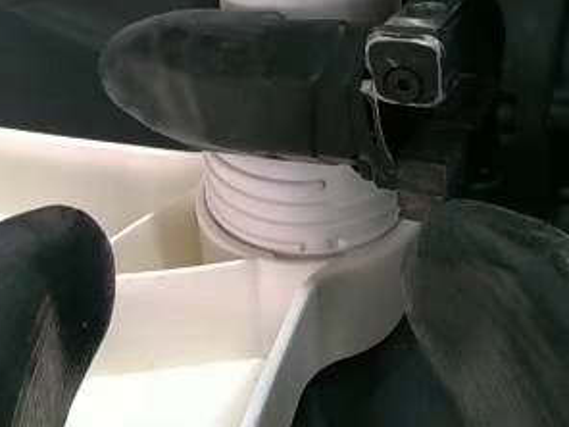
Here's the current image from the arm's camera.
what's the real distance pixel (398, 187) to pixel (58, 316)
Measure in meters. No need to be exact. Format: JSON
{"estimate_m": 0.07}
Estimate the distance from the camera to pixel (398, 187). Measure in meters. No need to be exact. Format: JSON
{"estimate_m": 0.13}
I want the depth gap: how far behind pixel (154, 91) is pixel (195, 218) in meters? No need to be exact. Format: JSON
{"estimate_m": 0.03}
What is the distance between the camera and pixel (58, 316) in meters? No need to be exact. Format: JSON
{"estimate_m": 0.08}
Need to know how much deeper pixel (256, 174) is than pixel (31, 358). Measure in meters. No need to be exact. Format: JSON
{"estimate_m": 0.09}
Guess how far pixel (481, 179) is from the lens. Measure in meters. No need to be exact. Format: JSON
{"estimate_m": 0.13}
dist pixel (195, 218) to pixel (154, 91) in meters? No need to be exact. Format: JSON
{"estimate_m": 0.04}
